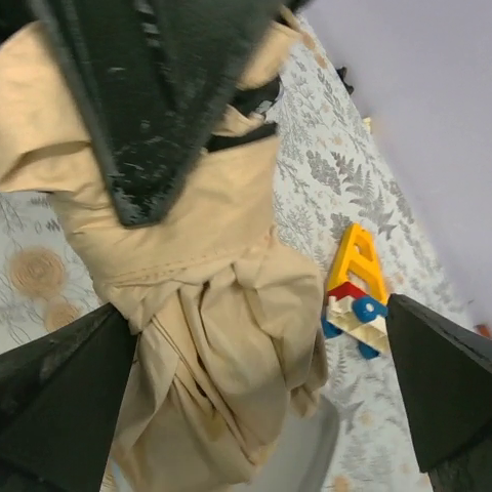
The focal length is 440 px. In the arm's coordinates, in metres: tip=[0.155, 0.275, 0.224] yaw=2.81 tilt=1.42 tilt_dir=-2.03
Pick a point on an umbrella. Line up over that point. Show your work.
Umbrella: pixel (205, 309)
Where the gripper would land: (261, 305)
Error right in the image ~ -0.024 m
Error up in the image ~ -0.009 m
Image right, in the arm's axes = (cos(yaw), sin(yaw)) = (cos(2.81), sin(2.81)) = (-0.946, 0.326)
Image up, in the arm's axes = (-sin(yaw), cos(yaw)) = (-0.326, -0.946)
Move = error right * image right + error up * image up = -0.024 * (-0.946, 0.326) + (-0.009) * (-0.326, -0.946) = (0.026, 0.001) m
New position = tip + move = (0.155, 0.275) + (0.026, 0.001) = (0.181, 0.276) m
Distance to move = sqrt(0.026**2 + 0.001**2) = 0.026 m
Lined up already (within 0.02 m)? 0.026 >= 0.02, so no
